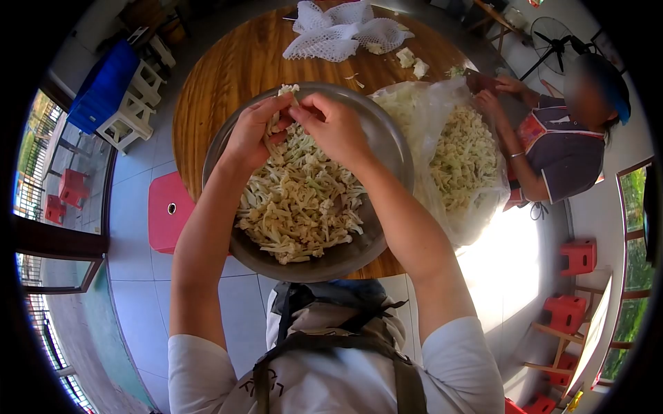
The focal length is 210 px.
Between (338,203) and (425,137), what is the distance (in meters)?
0.206

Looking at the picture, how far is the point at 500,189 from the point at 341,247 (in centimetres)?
39.3

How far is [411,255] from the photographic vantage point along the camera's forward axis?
0.271 meters

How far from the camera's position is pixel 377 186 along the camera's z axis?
10.22 inches

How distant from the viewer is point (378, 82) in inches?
19.21

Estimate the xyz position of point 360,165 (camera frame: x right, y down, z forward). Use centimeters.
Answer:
(2.8, -5.8, 25.3)

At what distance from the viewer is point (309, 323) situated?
16.18 inches

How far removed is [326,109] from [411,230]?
18.8 centimetres

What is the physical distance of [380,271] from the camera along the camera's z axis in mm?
406

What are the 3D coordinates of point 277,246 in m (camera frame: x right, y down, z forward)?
(-0.091, 0.051, 0.314)

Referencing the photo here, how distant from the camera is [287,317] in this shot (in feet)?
1.456

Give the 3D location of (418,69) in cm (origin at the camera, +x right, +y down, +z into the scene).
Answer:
(23.6, -41.9, 48.0)

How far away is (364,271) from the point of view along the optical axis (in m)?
0.405

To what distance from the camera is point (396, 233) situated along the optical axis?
0.275 meters

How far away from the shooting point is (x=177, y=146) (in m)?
0.411

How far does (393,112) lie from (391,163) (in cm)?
12.0
